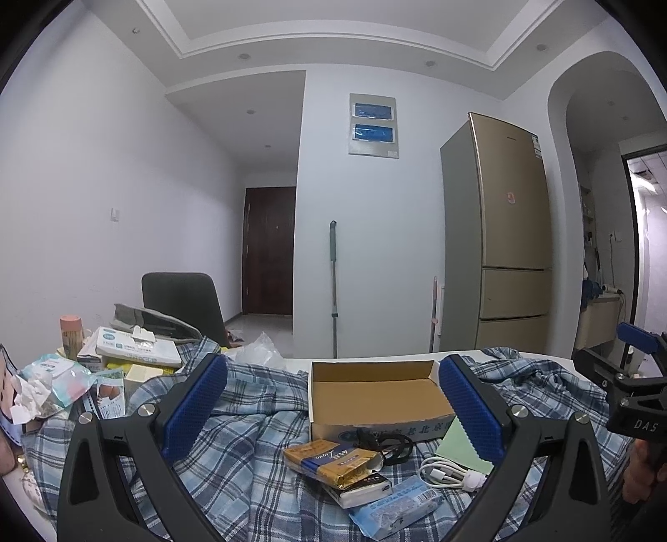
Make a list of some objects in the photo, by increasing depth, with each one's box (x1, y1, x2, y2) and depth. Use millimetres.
gold snack packet: [283, 439, 384, 489]; 183 mm
white charging cable: [419, 456, 486, 493]; 197 mm
green paper: [436, 417, 493, 476]; 208 mm
white small box: [125, 364, 165, 397]; 259 mm
white tissue box: [96, 328, 182, 367]; 341 mm
open cardboard box: [308, 361, 454, 442]; 376 mm
clear plastic bag: [223, 332, 286, 370]; 454 mm
black chair: [142, 272, 230, 347]; 882 mm
gold refrigerator: [440, 113, 552, 353]; 1033 mm

